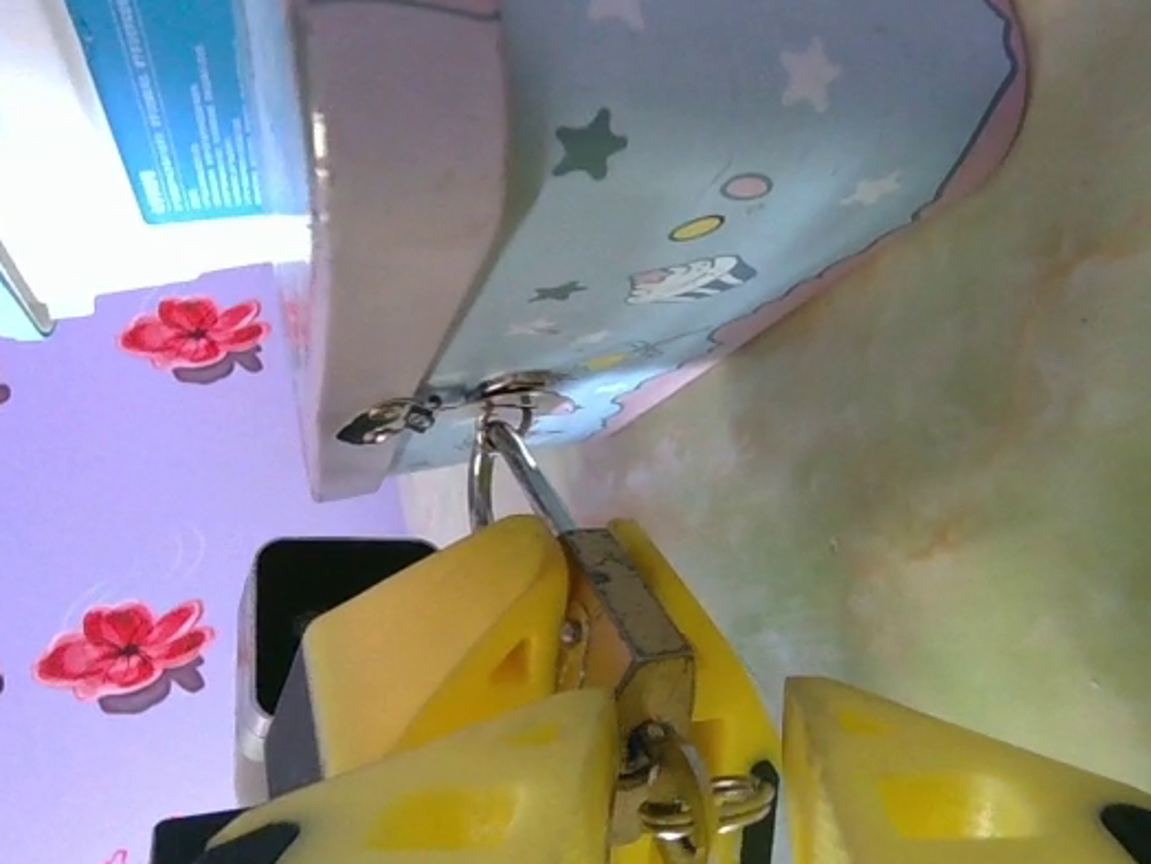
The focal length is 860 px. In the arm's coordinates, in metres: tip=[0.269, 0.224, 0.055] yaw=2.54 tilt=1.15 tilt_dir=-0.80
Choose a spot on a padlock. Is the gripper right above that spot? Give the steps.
Padlock: pixel (620, 629)
Where the gripper would land: (1001, 629)
Gap right in the picture ≈ -0.009 m
Gap up in the picture ≈ 0.007 m
Picture right, in the arm's axes = (cos(yaw), sin(yaw)) = (cos(2.54), sin(2.54)) = (-0.824, 0.566)
Picture up, in the arm's axes = (-sin(yaw), cos(yaw)) = (-0.566, -0.824)
Move = gap right × picture right + gap up × picture up = -0.009 × (-0.824, 0.566) + 0.007 × (-0.566, -0.824) = (0.003, -0.011) m
Goal = tip + move = (0.269, 0.224) + (0.003, -0.011) = (0.272, 0.213) m
Length of the move = √(0.003² + (-0.011)²) = 0.011 m
Lined up (within 0.02 m)? 0.011 < 0.02, so yes
